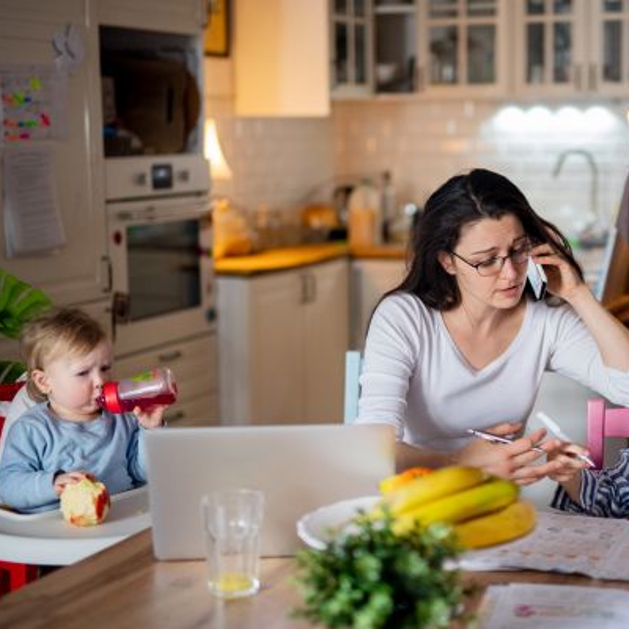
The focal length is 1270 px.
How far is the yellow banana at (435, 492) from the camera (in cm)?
160.0
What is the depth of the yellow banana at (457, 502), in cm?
160.7
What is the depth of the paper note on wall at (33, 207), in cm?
394.3
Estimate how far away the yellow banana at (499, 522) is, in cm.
165.2
